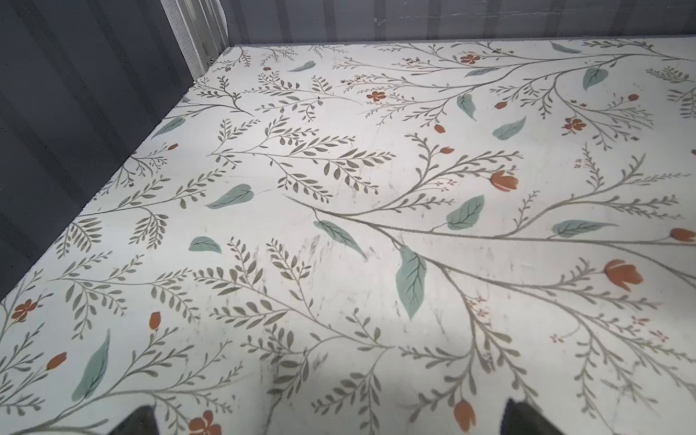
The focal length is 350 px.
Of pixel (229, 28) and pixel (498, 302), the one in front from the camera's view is pixel (498, 302).
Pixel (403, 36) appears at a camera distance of 15.5 in.
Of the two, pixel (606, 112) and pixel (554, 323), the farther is pixel (606, 112).
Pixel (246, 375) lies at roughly 6.3 in from the camera.
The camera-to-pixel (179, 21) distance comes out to 15.6 in.
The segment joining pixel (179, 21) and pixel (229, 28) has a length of 2.3 in.
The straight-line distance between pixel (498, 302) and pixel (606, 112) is 6.6 in.
